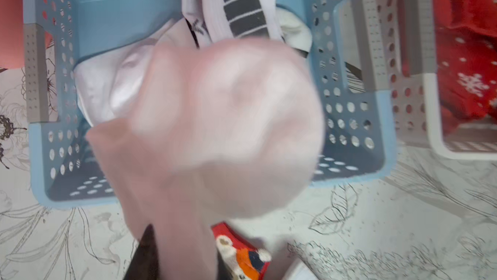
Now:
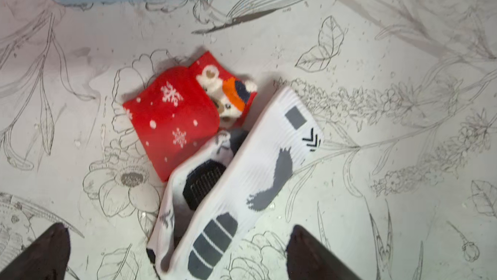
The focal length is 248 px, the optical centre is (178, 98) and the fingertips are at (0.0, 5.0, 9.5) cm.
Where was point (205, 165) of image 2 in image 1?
out of view
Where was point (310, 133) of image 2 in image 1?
out of view
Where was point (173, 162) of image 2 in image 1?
out of view
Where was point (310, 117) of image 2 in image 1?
out of view
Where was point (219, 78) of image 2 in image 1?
[233, 247]
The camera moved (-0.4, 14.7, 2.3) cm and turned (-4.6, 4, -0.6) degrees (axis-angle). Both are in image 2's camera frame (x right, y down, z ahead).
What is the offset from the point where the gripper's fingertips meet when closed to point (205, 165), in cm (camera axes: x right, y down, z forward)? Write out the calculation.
Match in image 1: out of view, so can't triangulate
Depth ≈ 22.7 cm
Right of the camera ≈ 2.4 cm
Down from the camera ≈ 5.8 cm
From the fingertips = (right, down, depth) - fingertips = (2.4, 5.8, 22.7) - (0.0, 5.0, 9.5) = (2.4, 0.8, 13.2) cm
Would the fingertips close on that exact spot? no
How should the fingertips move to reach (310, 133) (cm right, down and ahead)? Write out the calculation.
Match in image 1: out of view, so can't triangulate
Depth ≈ 25.8 cm
Right of the camera ≈ 13.8 cm
Down from the camera ≈ 3.5 cm
From the fingertips = (right, down, depth) - fingertips = (13.8, 3.5, 25.8) - (0.0, 5.0, 9.5) = (13.8, -1.5, 16.3) cm
Would the fingertips close on that exact spot? no
